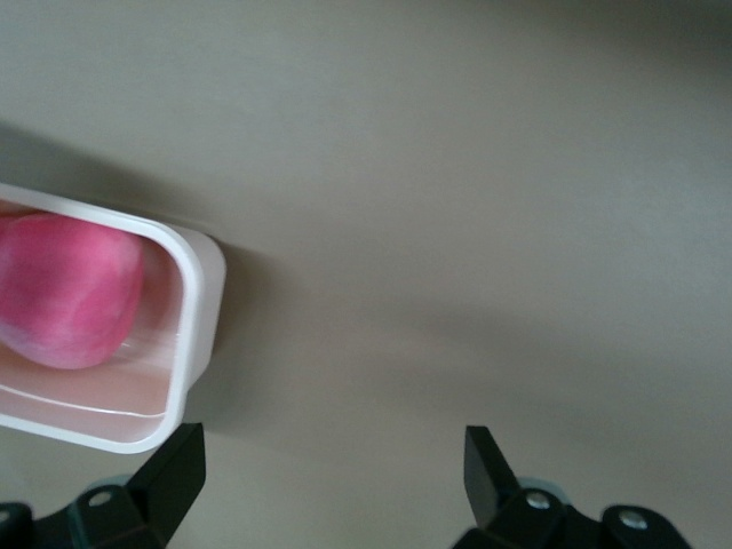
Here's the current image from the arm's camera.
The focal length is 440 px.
1. Figure out the distance from the fingertips to the box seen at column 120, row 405. Answer in m. Tell me briefly.
It's 0.443m.
